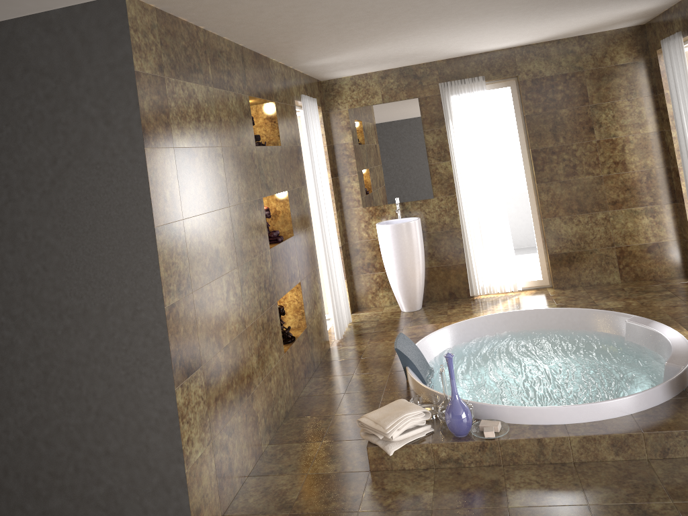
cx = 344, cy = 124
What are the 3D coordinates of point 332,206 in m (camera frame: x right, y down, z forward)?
(-0.12, 0.87, 6.13)

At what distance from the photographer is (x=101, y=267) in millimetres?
2639

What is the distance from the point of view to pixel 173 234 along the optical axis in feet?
9.01

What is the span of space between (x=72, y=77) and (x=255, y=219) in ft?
5.09

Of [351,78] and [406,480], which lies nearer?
[406,480]

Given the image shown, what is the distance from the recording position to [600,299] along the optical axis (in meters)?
5.29

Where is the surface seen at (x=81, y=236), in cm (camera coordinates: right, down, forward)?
(-120, 51, 266)

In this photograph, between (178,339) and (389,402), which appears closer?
(178,339)

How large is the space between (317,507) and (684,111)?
4.26 m

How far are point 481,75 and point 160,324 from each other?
14.4 ft

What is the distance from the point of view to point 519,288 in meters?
5.92

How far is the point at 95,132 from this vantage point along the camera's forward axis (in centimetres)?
267

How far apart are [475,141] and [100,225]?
4206 mm

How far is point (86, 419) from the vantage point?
8.63 ft

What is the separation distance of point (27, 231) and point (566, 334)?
3.69 m

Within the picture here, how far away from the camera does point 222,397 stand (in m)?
2.97

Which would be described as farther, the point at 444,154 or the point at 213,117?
the point at 444,154

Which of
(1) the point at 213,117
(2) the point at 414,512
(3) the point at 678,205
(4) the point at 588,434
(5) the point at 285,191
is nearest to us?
(2) the point at 414,512

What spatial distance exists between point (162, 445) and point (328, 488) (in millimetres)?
885

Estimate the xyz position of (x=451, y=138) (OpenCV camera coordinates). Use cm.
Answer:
(112, 14, 607)

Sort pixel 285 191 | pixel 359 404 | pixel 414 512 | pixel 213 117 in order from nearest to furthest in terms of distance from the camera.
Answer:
pixel 414 512, pixel 213 117, pixel 359 404, pixel 285 191

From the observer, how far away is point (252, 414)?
10.8 ft

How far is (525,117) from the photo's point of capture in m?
5.99
